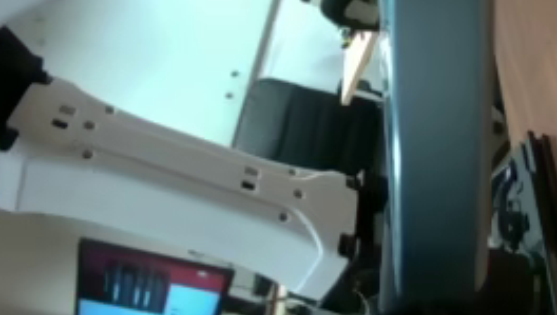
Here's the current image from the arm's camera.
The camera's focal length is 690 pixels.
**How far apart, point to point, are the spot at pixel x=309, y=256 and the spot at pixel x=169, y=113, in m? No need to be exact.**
The distance is about 3.47 metres.

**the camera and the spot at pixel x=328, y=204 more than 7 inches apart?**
Yes.

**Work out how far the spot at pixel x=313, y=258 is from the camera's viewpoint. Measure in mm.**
Roughly 404 millimetres from the viewpoint.

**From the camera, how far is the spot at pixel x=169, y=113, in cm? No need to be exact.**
381 centimetres or so.

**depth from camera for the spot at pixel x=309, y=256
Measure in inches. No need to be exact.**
It's about 16 inches away.

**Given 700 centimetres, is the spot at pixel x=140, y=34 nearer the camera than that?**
Yes.

